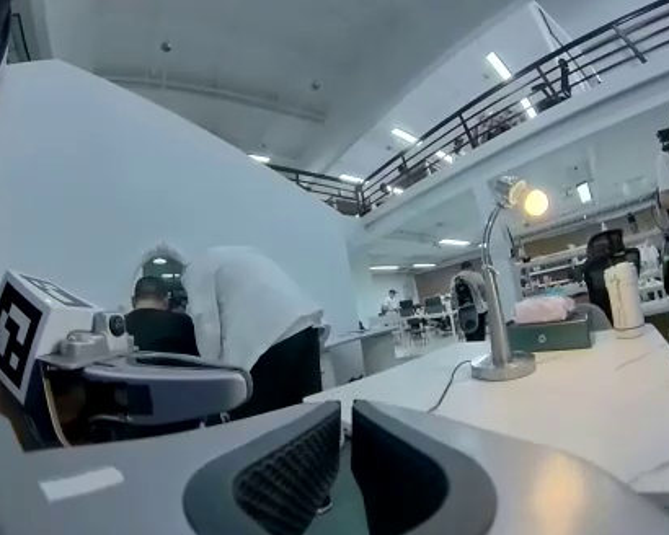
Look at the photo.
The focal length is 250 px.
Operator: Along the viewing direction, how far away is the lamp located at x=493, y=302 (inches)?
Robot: 19.5 inches
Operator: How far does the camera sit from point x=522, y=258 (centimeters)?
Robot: 267.9 centimeters
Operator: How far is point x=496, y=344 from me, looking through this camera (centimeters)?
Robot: 47.3 centimeters
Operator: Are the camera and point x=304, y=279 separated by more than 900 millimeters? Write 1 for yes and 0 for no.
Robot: 1
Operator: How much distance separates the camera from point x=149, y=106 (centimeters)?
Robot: 175.3 centimeters
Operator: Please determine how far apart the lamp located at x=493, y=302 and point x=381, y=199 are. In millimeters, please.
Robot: 5050 millimeters
